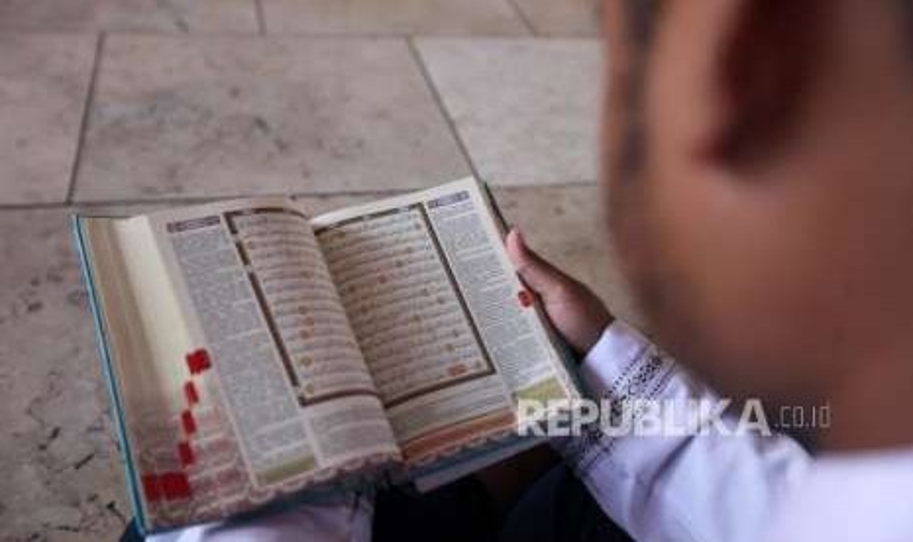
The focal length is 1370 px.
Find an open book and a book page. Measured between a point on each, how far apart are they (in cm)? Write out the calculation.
Open book: pixel (311, 348), depth ≈ 95.6 cm
Book page: pixel (254, 356), depth ≈ 94.4 cm
Gap across the image ≈ 3.8 cm
Depth gap = 95.6 - 94.4 = 1.2 cm
Total distance = √(gap across the image² + depth gap²) = √(3.8² + 1.2²) = 4.0 cm
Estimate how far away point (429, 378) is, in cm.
99.7
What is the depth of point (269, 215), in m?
1.006
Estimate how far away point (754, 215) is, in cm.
65.6
